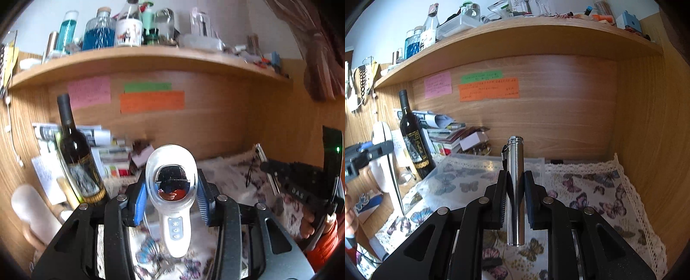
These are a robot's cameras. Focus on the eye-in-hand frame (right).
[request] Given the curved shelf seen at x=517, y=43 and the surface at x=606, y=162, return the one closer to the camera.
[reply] The curved shelf seen at x=517, y=43
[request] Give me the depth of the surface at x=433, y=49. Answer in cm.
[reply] ~15.7 centimetres
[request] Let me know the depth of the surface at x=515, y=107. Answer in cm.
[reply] ~39.9 centimetres
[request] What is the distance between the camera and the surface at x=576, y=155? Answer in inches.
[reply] ~16.6 inches
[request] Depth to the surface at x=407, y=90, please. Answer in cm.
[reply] ~40.1 centimetres
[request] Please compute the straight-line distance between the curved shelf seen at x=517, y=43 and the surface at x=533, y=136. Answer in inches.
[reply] ~11.2 inches
